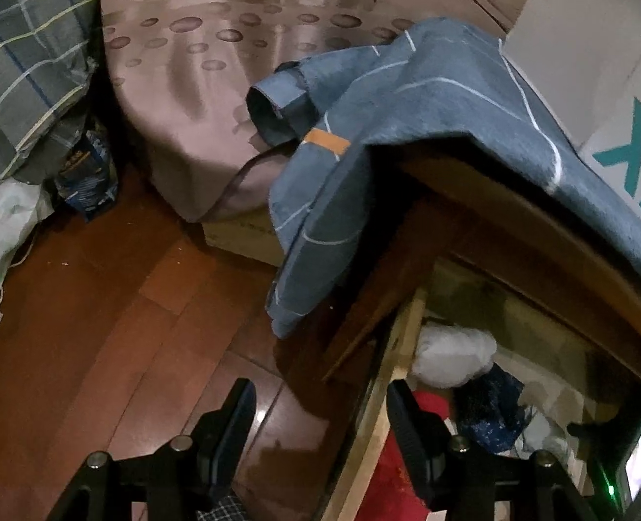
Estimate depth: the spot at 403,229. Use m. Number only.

0.156

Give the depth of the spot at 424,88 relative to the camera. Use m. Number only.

0.083

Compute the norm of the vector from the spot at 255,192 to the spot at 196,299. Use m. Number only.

0.257

